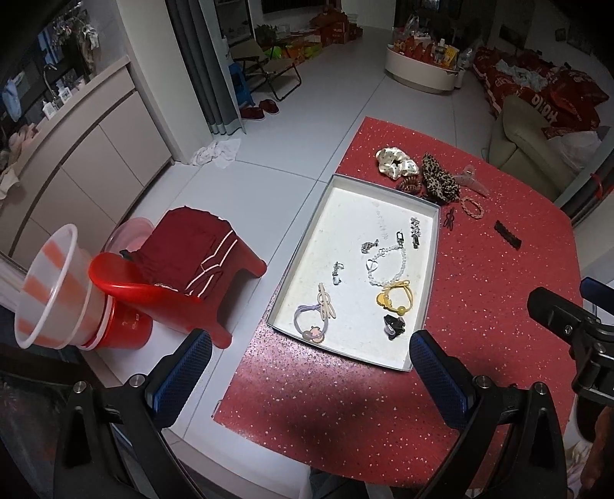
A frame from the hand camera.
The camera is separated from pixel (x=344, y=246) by 0.39 metres.
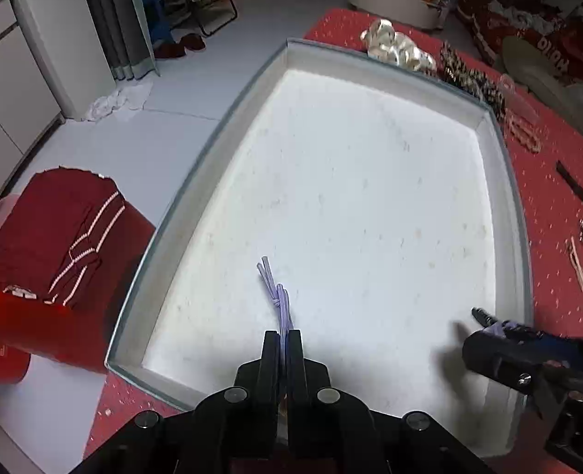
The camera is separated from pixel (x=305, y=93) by 0.23 metres.
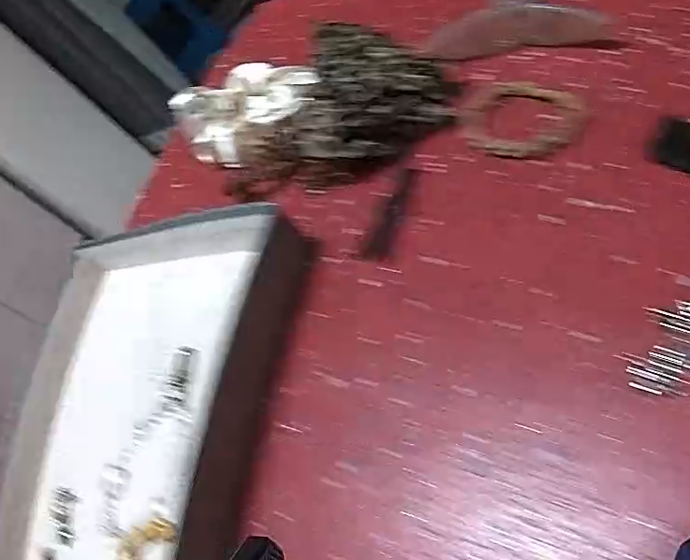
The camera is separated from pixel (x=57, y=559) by 0.30 metres.
